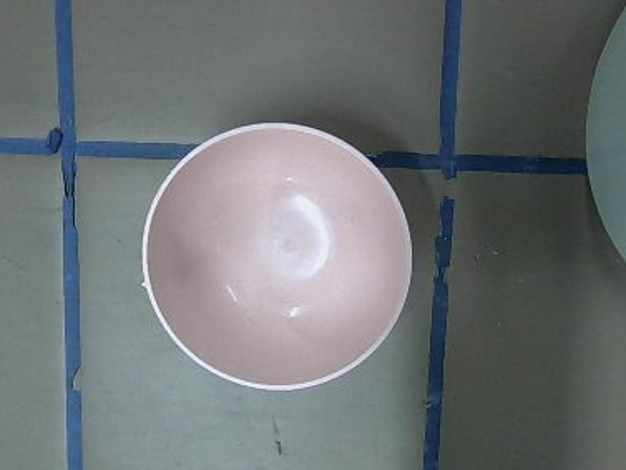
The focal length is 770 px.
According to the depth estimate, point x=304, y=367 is 44.2 cm from the camera.
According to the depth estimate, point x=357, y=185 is 44.3 cm from the camera.
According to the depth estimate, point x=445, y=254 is 48.7 cm from the camera.
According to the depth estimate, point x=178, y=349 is 50.8 cm from the camera.
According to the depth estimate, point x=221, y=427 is 51.3 cm from the camera.
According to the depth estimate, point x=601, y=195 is 43.8 cm from the camera.
